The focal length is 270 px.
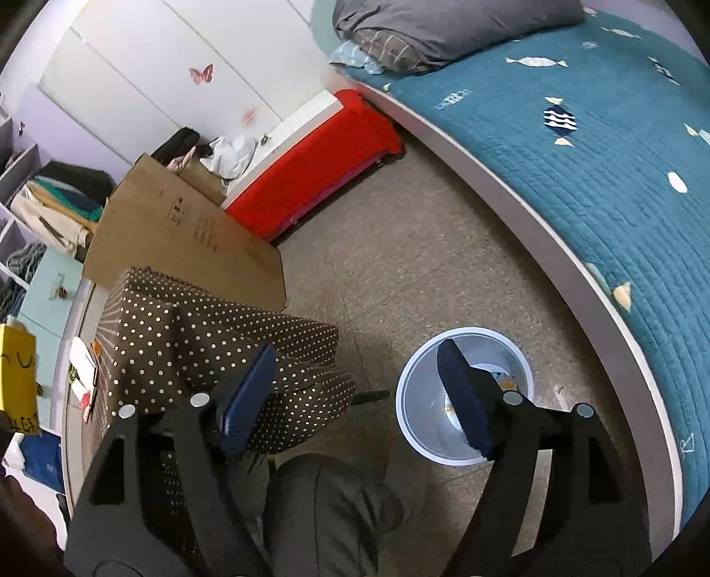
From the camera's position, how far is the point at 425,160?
3.564 feet

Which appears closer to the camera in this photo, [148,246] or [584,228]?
[584,228]

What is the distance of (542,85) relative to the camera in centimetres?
38.1

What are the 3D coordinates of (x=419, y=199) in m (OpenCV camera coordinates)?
(0.242, -0.288, 1.009)

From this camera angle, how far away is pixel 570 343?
0.518 meters

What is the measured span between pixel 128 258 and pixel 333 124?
3.041 ft

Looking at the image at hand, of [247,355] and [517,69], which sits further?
[517,69]

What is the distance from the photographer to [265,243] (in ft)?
4.096

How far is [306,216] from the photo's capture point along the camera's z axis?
1349 millimetres

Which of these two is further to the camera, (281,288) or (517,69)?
(281,288)

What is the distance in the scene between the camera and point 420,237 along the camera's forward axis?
3.065 ft

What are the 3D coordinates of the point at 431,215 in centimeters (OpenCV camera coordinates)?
(27.0, -21.0, 94.8)

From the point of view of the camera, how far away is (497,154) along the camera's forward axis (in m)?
0.384

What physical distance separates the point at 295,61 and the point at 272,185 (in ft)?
2.101

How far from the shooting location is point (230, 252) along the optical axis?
984 millimetres

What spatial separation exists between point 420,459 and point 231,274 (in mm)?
871

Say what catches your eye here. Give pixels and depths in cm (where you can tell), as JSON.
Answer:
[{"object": "teal cover", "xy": [598, 155]}, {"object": "big cardboard box", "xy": [177, 231], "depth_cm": 76.8}, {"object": "red bench", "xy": [310, 177], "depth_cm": 111.4}, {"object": "yellow bag", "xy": [17, 377]}, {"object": "pale round bin", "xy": [401, 399], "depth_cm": 46.1}]

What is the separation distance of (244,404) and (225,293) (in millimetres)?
897
